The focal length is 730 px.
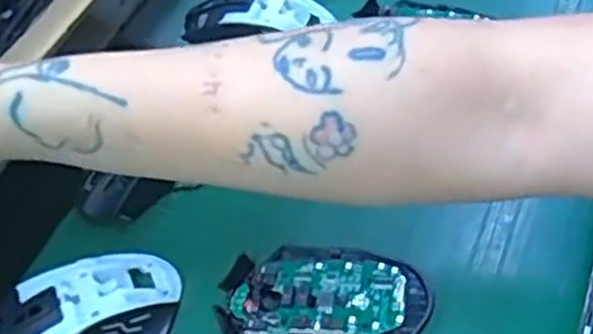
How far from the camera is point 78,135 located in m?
0.340

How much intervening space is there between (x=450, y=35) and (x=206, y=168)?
4.91 inches

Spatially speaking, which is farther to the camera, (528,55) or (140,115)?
(140,115)

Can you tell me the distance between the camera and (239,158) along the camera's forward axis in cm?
33.4

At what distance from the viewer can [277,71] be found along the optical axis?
0.321 metres

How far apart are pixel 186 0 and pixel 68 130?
1.445 feet

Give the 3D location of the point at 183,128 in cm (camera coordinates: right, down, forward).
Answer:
(-4.8, -1.7, 33.0)

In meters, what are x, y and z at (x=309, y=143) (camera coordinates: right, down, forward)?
(0.006, -0.010, 0.320)

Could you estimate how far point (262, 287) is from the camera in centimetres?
43.1

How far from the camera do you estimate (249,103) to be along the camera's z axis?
0.322 metres

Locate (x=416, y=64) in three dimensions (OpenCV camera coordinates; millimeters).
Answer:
(51, -43, 306)

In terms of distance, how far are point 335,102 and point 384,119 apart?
0.88 inches

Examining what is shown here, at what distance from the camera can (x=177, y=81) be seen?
0.331 metres

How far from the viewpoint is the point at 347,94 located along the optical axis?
311 mm

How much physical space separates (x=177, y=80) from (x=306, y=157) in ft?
0.212

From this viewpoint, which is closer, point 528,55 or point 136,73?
point 528,55

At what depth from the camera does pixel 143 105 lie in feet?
1.087

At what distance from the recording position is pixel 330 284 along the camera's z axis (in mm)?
422

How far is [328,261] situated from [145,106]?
6.03 inches
